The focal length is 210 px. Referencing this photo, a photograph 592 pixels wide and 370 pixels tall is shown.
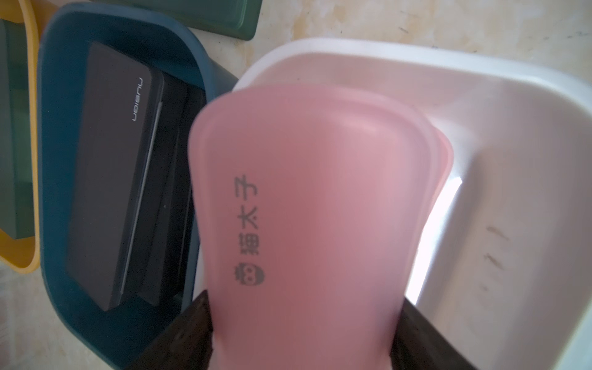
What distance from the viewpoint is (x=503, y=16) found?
0.364ft

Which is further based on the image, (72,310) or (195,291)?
(72,310)

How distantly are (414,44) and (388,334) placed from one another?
14.4 centimetres

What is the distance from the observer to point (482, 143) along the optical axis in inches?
4.54

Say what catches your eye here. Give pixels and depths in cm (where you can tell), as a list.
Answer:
- white tub (481, 160): 11.9 cm
- pink pencil case (304, 224)

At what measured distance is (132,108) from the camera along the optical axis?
5.24 inches

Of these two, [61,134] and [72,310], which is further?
[72,310]

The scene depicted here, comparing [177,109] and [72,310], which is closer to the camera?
[177,109]

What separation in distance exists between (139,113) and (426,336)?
17.9cm

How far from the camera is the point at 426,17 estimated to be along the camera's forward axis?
122mm

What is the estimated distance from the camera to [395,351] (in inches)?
3.10

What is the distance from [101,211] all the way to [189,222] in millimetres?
60

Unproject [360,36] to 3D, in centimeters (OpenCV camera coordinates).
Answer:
(4.0, -8.8, 13.4)

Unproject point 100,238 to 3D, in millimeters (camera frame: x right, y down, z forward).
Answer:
(-155, 41, 162)

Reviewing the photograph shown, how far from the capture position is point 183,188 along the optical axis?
0.564 feet

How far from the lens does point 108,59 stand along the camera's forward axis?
0.447 feet

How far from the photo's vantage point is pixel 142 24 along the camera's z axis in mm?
123

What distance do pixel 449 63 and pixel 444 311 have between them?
141mm
